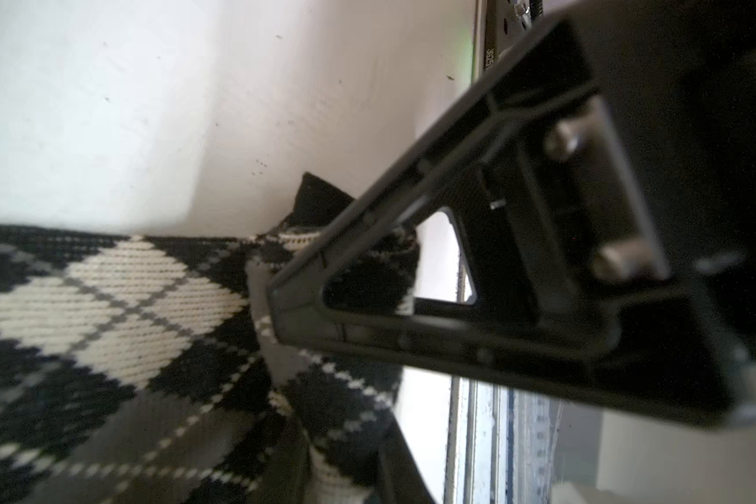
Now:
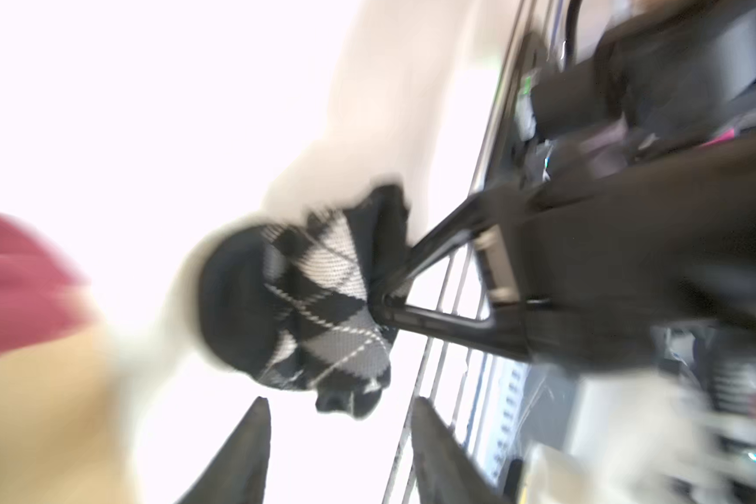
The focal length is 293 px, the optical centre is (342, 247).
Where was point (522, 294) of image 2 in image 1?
moved
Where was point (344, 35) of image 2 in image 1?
[256, 1]
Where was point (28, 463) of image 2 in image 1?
out of view
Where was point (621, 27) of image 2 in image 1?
out of view
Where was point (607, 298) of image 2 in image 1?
moved
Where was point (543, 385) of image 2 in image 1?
hidden
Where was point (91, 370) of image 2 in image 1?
out of view
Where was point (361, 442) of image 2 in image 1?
out of view
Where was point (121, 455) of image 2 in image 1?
out of view
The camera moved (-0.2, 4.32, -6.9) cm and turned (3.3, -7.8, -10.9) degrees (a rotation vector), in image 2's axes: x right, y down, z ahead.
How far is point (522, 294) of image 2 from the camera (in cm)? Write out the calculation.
Same point in image 1: it moved, so can't triangulate
Depth by eye: about 10.3 cm
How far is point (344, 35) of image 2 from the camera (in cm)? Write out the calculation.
Same point in image 1: (256, 1)
Lens distortion: small, but non-square pixels can throw off triangulation
Depth by eye: about 19.2 cm
